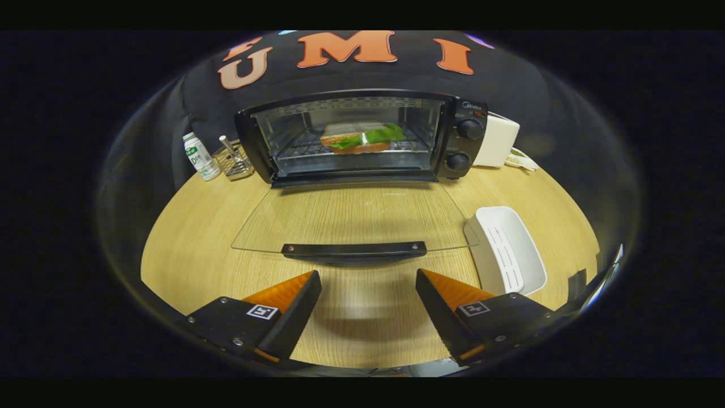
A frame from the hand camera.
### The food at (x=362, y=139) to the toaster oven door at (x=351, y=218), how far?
About 14.0 cm.

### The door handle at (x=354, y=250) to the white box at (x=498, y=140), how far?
About 36.6 cm.

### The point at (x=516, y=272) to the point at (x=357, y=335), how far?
About 22.1 cm.

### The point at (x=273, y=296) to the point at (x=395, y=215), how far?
About 21.4 cm.

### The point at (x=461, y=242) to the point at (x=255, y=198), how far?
About 38.1 cm.

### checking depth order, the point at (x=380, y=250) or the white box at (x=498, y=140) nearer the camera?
The point at (x=380, y=250).

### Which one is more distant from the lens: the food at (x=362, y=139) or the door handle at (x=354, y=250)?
The food.

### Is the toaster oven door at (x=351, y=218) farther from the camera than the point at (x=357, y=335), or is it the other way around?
The toaster oven door at (x=351, y=218).

